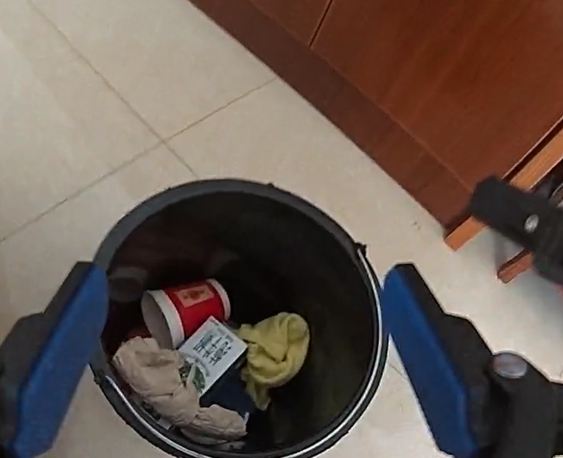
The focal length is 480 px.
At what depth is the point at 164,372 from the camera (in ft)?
1.362

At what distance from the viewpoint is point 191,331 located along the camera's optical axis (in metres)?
0.490

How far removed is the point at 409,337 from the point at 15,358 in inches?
3.17

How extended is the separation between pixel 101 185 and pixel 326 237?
36.6 cm

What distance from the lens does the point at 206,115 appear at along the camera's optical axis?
75.7cm

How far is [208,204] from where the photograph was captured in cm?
41.0

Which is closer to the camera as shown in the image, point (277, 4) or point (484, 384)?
point (484, 384)

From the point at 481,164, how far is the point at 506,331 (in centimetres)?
29.9

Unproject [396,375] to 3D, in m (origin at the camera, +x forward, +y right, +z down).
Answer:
(0.651, 0.167, 0.214)

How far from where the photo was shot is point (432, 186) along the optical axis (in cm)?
77.0

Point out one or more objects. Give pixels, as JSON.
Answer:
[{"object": "bin", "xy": [355, 240]}]

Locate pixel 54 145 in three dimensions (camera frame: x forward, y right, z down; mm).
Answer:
(635, -335, -115)

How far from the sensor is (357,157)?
2.697ft

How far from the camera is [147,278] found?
0.469 m

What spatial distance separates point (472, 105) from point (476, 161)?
0.304ft

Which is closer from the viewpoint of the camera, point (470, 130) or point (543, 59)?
point (543, 59)

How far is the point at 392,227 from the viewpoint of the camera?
775 mm
